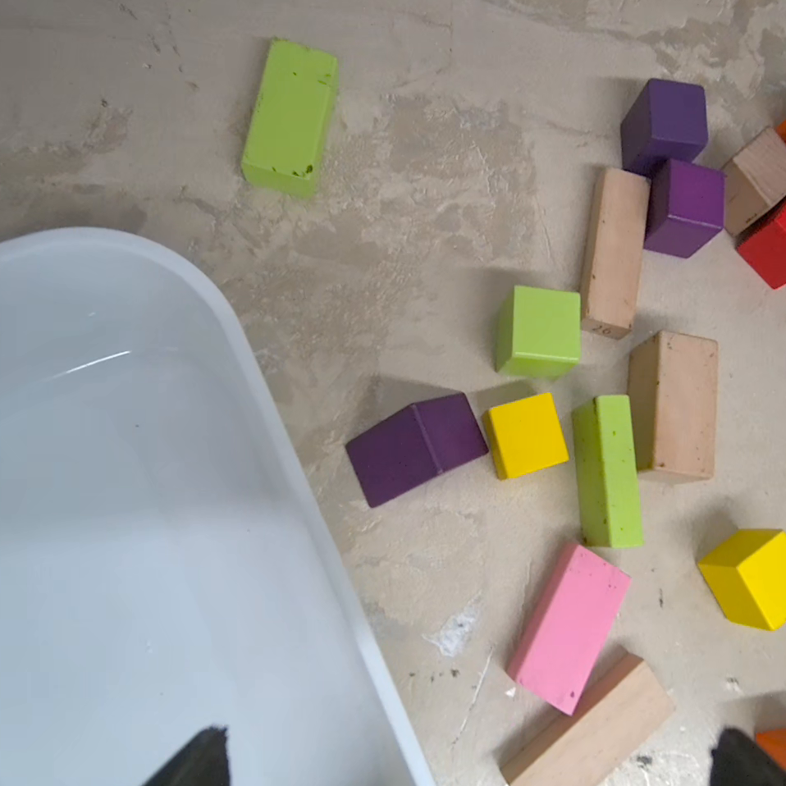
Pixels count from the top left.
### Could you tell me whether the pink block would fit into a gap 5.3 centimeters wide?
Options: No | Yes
Yes

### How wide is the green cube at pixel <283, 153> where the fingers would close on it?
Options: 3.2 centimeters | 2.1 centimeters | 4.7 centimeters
3.2 centimeters

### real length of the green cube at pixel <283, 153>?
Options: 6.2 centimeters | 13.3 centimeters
6.2 centimeters

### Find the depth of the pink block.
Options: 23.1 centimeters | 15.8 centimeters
23.1 centimeters

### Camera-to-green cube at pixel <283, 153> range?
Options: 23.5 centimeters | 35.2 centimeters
23.5 centimeters

